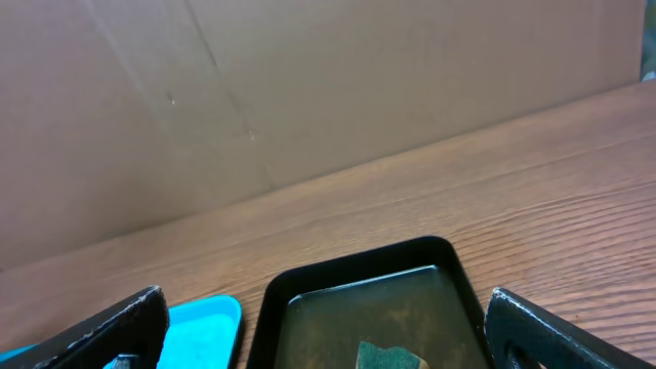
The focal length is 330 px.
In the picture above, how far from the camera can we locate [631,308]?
0.244m

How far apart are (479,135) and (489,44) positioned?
0.483 feet

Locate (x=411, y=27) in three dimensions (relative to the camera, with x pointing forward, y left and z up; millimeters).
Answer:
(521, -136, 246)

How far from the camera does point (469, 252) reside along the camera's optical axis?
346 millimetres

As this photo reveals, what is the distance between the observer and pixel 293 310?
349 millimetres

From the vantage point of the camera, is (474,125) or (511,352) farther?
(474,125)

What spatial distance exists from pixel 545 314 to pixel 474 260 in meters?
0.283

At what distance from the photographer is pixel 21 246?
750 millimetres

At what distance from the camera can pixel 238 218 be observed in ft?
1.992

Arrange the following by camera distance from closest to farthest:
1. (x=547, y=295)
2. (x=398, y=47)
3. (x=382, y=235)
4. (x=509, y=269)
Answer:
(x=547, y=295), (x=509, y=269), (x=382, y=235), (x=398, y=47)

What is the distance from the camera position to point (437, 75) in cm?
55.6

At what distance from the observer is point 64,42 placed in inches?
20.99

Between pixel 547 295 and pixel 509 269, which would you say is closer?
pixel 547 295

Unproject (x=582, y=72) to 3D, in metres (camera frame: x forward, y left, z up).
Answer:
(0.551, -0.432, 0.186)

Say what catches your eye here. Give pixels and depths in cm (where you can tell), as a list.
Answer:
- sponge [390,360]
- cardboard wall [306,92]: 57.2 cm

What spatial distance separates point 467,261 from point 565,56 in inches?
17.00

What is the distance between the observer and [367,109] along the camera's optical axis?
58.4 cm

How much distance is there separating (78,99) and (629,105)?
89.8cm
